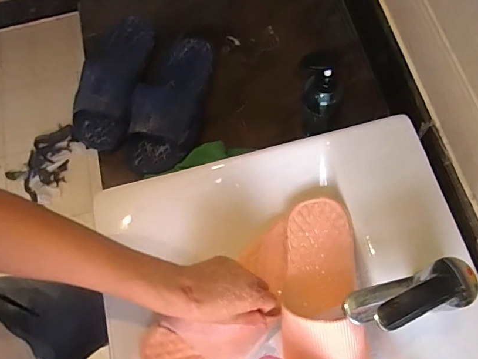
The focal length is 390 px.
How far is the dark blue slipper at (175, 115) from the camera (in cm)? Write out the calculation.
Edges: (183, 38), (153, 174)
Physical size across the line of sight ~ 23.2 cm
Size in the image = sqrt((183 - 153)**2 + (174 - 38)**2) = 139 px
Distance = focal length * physical size / size in the image = 390 * 23.2 / 139 = 65.1 cm
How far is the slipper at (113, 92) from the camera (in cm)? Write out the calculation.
Edges: (130, 17), (89, 148)
Physical size across the line of sight ~ 24.1 cm
Size in the image = sqrt((130 - 89)**2 + (148 - 17)**2) = 137 px
Distance = focal length * physical size / size in the image = 390 * 24.1 / 137 = 68.6 cm
